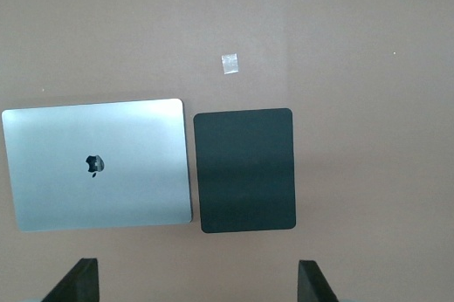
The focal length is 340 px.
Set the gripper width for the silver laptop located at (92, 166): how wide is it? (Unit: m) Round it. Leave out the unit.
0.21
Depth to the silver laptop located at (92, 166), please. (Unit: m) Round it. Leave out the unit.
0.57
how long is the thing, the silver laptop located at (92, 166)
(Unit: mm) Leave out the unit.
305
